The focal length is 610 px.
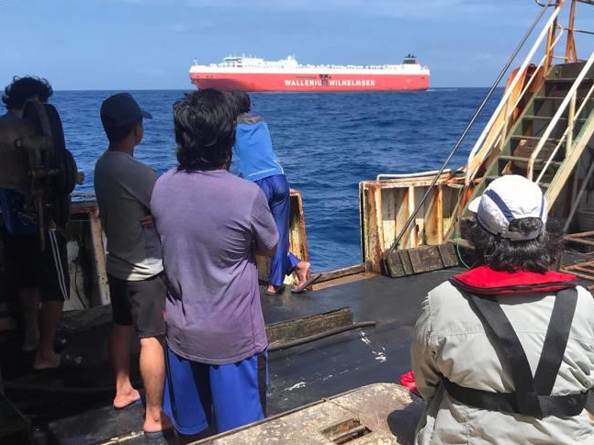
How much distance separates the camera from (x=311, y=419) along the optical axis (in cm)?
289

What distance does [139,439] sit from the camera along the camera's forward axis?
3655 mm

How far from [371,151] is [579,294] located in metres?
28.1

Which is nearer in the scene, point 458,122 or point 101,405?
point 101,405

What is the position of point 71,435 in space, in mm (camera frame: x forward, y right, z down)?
(3729, -1388, 1309)

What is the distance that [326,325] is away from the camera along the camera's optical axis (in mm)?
5594

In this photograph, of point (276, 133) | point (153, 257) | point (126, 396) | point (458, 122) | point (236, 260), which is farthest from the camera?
point (458, 122)

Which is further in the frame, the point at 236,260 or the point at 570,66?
the point at 570,66

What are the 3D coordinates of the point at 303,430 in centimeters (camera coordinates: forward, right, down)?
(278, 3, 96)

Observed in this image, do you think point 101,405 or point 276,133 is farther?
point 276,133

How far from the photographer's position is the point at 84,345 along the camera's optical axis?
4.66m

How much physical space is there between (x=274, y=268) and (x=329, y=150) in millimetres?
24598

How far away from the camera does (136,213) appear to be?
3.28 metres

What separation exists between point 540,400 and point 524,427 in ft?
0.39

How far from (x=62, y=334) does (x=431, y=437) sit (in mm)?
3435

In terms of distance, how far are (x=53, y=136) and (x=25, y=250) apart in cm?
142

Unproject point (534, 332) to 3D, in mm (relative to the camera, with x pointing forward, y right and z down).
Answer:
(2009, 788, 365)

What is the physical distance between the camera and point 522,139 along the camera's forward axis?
28.2ft

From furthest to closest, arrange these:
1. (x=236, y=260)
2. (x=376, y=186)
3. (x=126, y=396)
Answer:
(x=376, y=186) > (x=126, y=396) > (x=236, y=260)

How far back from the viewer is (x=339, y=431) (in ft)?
9.30

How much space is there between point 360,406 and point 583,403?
1198 millimetres

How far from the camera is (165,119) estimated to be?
5089 centimetres

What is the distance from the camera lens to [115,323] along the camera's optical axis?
3.66m
